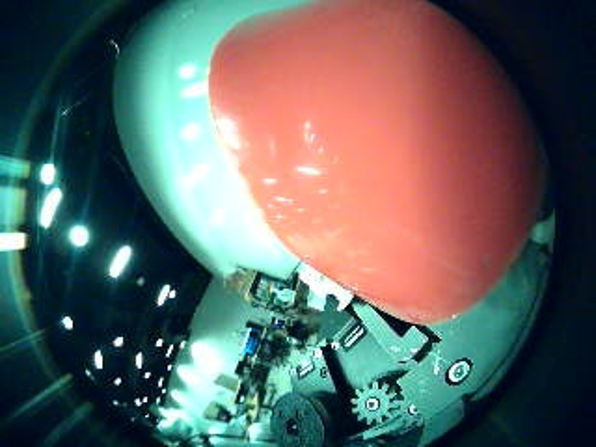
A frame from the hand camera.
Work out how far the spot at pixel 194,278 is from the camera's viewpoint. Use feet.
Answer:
14.1
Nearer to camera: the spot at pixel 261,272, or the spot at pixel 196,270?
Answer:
spot at pixel 261,272
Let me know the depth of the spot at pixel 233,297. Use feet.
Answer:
15.8
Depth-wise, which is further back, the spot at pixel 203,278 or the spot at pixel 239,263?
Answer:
spot at pixel 203,278
